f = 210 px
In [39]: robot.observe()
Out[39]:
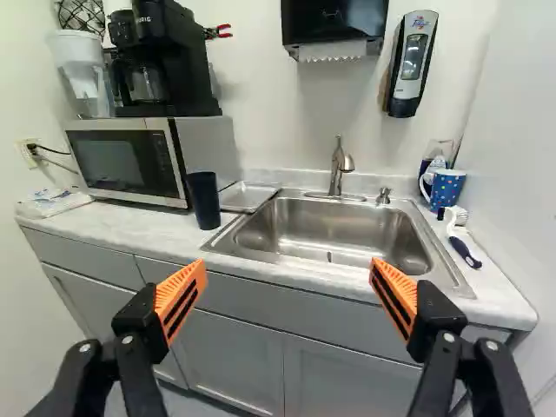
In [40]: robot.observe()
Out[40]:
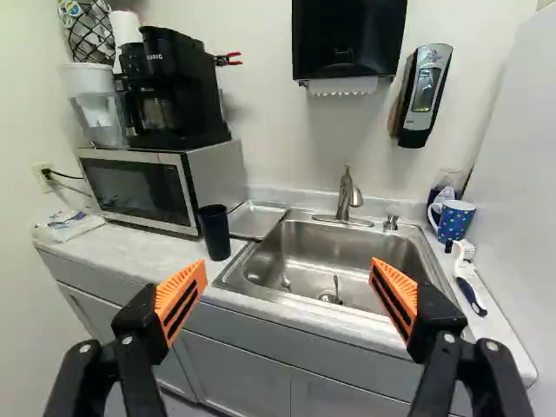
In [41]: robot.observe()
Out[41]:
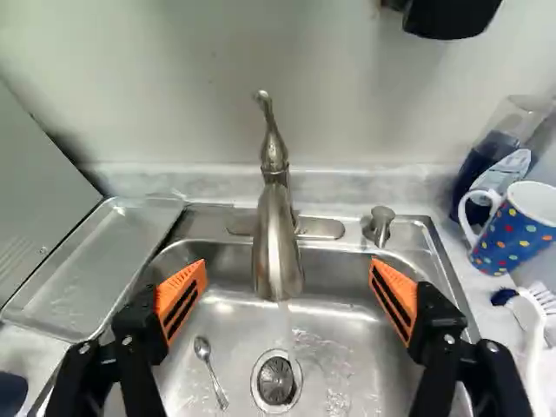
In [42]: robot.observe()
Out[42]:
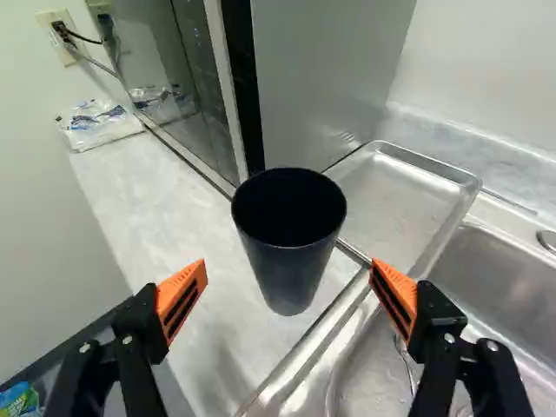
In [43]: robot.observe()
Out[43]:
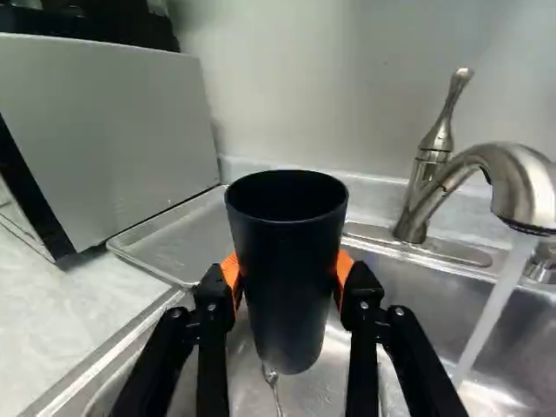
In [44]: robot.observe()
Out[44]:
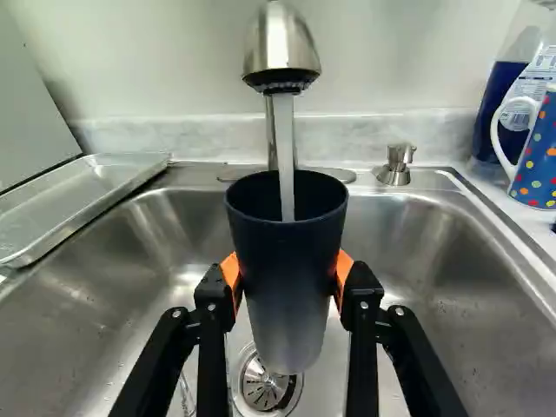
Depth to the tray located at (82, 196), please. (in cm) 37.2
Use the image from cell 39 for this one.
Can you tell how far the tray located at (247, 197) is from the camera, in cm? 86.4
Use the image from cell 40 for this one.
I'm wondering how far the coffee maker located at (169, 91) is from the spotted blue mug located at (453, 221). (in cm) 105.0
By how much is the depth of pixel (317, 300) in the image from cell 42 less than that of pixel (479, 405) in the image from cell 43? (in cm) 5.7
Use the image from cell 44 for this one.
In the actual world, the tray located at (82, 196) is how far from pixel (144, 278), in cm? 18.6
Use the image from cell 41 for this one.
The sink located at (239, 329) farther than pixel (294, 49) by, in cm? 20.4
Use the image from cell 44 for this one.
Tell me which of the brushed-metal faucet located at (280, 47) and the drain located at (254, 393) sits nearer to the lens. brushed-metal faucet
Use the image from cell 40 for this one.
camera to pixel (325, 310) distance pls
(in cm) 49.5
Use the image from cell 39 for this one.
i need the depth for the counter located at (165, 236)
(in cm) 61.9
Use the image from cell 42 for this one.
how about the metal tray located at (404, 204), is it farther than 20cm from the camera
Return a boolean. True
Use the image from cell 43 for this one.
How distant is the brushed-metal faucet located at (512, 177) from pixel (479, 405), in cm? 41.7
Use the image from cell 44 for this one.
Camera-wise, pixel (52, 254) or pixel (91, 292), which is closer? pixel (52, 254)
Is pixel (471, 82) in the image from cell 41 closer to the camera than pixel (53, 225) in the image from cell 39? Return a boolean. True
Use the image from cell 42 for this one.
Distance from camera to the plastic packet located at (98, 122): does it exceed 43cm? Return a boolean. True
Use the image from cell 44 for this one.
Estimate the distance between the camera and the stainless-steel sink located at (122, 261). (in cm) 34.1
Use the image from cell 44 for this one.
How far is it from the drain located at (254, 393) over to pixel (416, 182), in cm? 42.2
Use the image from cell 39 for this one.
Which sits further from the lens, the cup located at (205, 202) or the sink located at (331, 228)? sink
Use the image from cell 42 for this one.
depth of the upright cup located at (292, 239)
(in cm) 24.5
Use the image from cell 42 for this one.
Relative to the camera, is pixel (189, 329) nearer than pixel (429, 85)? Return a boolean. True
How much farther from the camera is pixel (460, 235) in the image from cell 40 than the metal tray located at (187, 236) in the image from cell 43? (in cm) 27.9
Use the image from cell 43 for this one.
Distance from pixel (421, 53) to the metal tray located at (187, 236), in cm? 54.1
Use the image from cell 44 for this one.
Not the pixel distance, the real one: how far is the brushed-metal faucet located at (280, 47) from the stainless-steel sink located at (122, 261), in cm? 38.8
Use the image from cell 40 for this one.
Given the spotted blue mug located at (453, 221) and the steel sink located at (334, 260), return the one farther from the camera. steel sink
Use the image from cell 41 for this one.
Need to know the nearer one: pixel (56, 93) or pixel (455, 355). pixel (455, 355)
